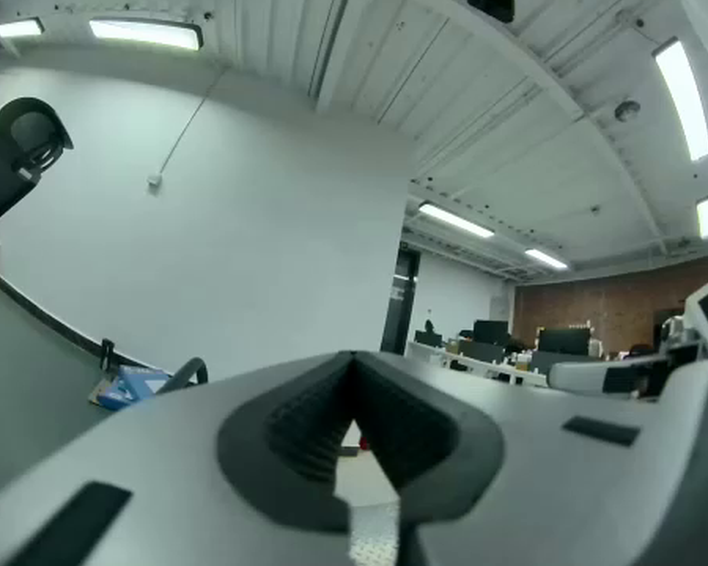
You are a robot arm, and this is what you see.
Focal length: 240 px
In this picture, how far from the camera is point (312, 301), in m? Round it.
1.57 m
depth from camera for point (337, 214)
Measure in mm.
1640 mm
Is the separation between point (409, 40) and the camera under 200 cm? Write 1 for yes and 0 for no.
1
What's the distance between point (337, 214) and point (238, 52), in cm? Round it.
155 cm
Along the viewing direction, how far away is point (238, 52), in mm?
1200 mm
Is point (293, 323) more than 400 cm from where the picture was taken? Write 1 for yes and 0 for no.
0
